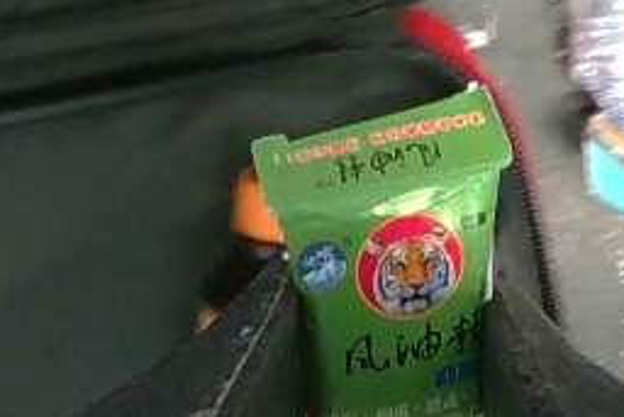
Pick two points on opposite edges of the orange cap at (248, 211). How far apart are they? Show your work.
True size ≈ 2.0 cm
Edge pixels: (236, 185), (263, 242)
Size in the image = √((263 - 236)² + (242 - 185)²) = 63 px
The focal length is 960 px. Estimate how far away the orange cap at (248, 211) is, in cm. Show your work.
Distance = focal length × true size / size in the image = 960 × 2.0 / 63 = 30.5 cm
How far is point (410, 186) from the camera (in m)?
0.13
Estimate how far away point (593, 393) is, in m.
0.09
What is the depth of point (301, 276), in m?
0.13
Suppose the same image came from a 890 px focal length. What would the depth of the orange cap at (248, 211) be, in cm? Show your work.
Distance = focal length × true size / size in the image = 890 × 2.0 / 63 = 28.3 cm
